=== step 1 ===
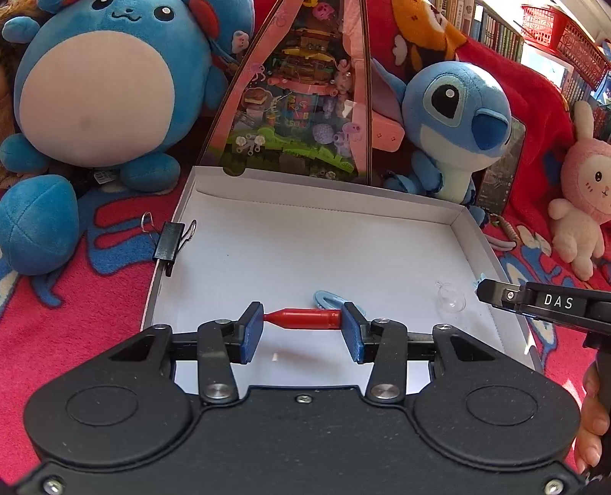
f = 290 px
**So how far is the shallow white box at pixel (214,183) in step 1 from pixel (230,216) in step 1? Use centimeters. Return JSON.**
{"estimate_cm": 3.6}

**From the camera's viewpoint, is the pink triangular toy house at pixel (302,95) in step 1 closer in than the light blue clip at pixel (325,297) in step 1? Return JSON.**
{"estimate": false}

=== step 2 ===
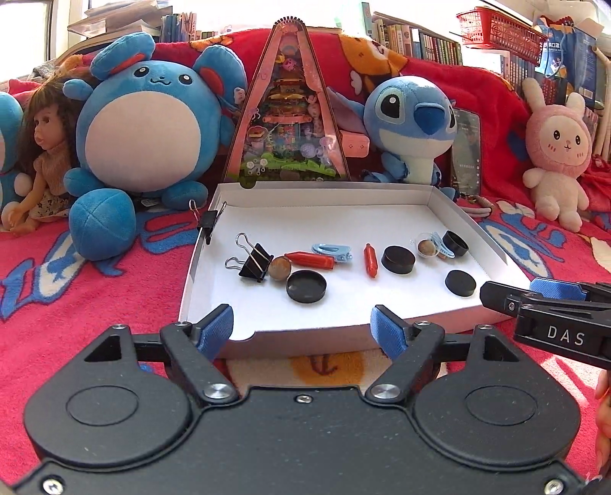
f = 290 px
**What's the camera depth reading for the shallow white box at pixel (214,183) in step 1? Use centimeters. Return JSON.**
{"estimate_cm": 24.8}

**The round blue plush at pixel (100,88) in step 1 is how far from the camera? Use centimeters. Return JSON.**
{"estimate_cm": 14.9}

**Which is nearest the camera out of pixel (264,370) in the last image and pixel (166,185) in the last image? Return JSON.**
{"estimate": "pixel (264,370) in the last image"}

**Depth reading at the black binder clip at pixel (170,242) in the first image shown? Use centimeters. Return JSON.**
{"estimate_cm": 17.1}

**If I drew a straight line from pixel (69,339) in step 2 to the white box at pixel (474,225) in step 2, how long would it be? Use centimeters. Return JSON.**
{"estimate_cm": 42.9}

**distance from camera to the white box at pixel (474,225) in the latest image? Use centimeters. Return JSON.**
{"estimate_cm": 29.8}

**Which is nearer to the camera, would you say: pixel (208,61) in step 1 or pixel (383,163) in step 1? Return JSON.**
{"estimate": "pixel (208,61) in step 1"}

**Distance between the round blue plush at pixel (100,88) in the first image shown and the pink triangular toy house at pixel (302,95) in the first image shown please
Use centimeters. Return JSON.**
{"estimate_cm": 17.5}

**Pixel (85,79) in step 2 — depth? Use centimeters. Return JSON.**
{"estimate_cm": 24.4}

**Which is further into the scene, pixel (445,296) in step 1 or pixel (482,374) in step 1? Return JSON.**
{"estimate": "pixel (445,296) in step 1"}

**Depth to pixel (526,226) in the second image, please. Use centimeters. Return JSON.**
{"estimate_cm": 37.2}

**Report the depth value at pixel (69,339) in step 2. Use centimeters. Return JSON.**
{"estimate_cm": 16.3}

